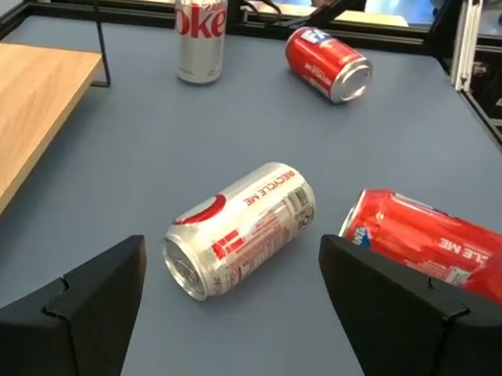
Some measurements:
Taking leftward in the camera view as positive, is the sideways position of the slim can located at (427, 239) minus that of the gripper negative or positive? Negative.
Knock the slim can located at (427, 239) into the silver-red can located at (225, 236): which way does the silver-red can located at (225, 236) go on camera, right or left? Left.
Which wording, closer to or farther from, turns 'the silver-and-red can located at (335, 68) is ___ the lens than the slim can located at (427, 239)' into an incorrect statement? Closer to.
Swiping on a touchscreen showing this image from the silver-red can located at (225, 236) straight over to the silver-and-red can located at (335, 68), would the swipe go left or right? Right.
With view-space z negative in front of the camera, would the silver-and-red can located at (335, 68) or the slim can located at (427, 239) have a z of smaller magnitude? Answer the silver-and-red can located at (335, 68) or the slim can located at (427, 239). The slim can.
